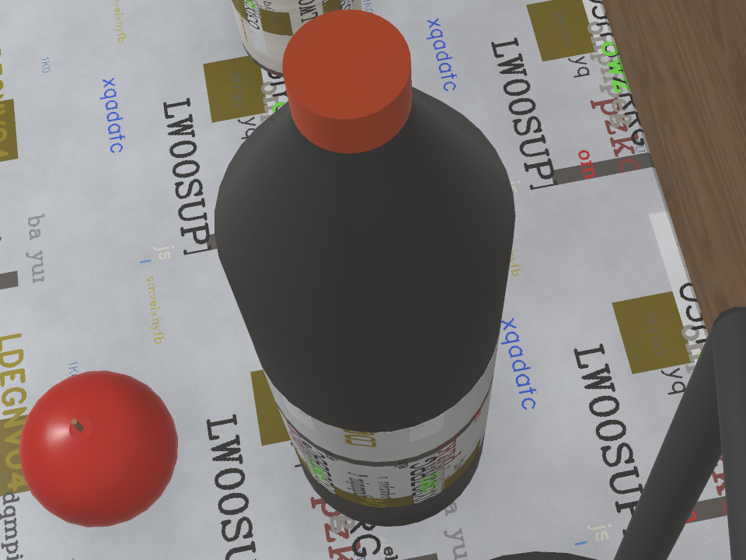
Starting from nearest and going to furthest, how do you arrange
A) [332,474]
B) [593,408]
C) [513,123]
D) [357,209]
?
[357,209] → [332,474] → [593,408] → [513,123]

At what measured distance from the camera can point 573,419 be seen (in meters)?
0.564

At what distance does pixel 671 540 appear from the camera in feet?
0.945

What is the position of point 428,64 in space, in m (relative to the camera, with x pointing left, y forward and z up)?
(-0.030, 0.644, 0.115)

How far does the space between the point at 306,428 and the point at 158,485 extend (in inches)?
4.74

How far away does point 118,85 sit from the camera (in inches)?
25.50

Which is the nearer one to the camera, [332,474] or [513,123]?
[332,474]

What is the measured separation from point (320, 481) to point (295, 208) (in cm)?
22.6

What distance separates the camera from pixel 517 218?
23.86 inches

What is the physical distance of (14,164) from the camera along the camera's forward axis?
63.1 cm

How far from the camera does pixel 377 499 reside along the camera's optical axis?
0.499m

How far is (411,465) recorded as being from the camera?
0.452 metres

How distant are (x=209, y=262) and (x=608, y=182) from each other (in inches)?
8.09

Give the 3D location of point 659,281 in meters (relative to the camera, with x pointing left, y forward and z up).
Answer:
(-0.140, 0.589, -0.001)

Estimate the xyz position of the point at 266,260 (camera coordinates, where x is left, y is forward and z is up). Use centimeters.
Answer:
(2.9, 32.7, 0.5)

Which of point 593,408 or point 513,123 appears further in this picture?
point 513,123

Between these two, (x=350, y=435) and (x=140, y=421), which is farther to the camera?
(x=140, y=421)

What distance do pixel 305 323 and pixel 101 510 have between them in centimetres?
22.2

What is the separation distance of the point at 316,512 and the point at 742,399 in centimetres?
37.4

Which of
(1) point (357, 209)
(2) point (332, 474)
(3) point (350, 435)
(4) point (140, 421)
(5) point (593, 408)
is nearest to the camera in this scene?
(1) point (357, 209)

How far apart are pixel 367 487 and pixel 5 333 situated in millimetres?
219

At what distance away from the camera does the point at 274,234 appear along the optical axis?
12.60 inches

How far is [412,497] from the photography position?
0.500 meters
